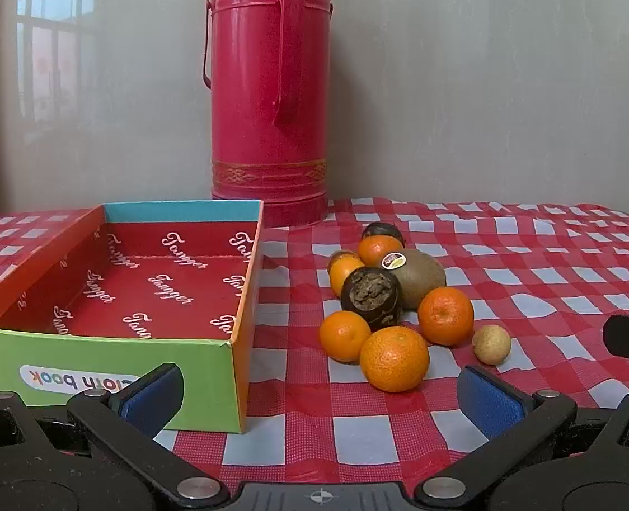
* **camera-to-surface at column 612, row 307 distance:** 31.5 cm
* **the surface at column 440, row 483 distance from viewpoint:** 6.1 cm
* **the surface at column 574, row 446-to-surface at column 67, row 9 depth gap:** 42.5 cm
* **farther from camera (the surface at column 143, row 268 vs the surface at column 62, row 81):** the surface at column 62, row 81
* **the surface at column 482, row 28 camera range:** 54.9 cm
